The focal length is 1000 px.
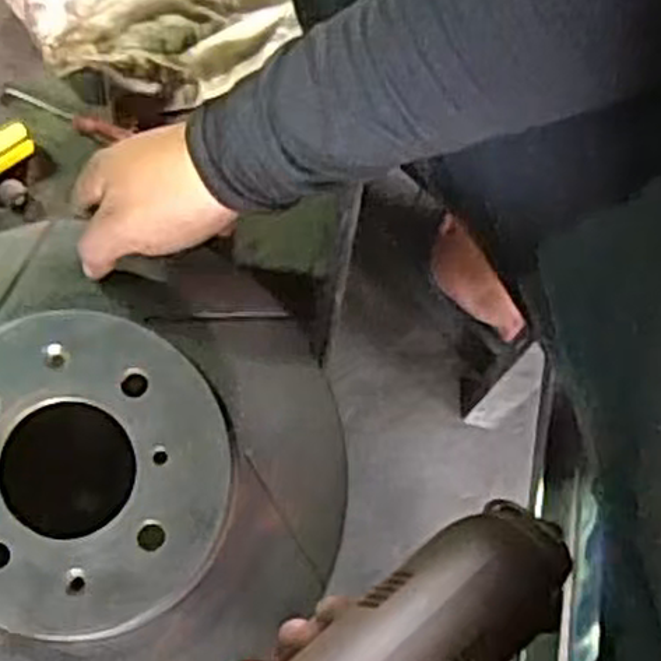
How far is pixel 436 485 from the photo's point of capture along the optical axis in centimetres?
77.8

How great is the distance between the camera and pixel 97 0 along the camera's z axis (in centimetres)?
60.0

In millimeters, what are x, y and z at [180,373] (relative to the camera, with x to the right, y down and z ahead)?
(-71, 20, 464)

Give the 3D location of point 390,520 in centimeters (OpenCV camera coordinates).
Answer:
(4.3, 14.3, 76.1)

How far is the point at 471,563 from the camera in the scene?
1.046ft

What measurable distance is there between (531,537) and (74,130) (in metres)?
0.366

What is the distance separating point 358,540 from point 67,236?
36.0cm

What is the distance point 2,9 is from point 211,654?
15.83 inches

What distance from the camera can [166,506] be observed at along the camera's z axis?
1.465ft

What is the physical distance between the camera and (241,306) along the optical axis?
496 millimetres

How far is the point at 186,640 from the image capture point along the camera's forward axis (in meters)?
0.457

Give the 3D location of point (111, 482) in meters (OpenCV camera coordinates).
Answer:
(-0.116, 0.081, 0.516)

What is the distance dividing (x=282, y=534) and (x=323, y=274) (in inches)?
6.35

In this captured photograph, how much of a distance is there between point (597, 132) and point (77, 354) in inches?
9.53

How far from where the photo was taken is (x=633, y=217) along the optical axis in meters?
0.412

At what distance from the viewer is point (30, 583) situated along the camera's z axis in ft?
1.417

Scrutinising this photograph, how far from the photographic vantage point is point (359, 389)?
2.595ft
